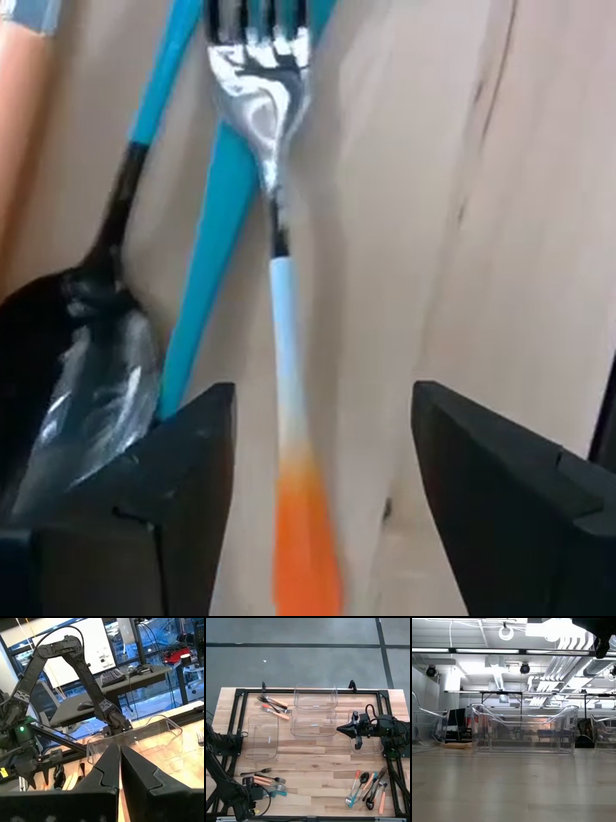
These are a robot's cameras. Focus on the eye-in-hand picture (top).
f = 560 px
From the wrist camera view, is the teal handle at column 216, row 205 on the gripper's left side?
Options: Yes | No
Yes
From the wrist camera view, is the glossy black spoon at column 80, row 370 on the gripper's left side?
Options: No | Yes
Yes
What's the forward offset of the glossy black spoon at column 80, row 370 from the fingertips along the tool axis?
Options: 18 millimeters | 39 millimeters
18 millimeters
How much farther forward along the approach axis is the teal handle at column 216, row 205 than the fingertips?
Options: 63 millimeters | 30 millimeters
30 millimeters
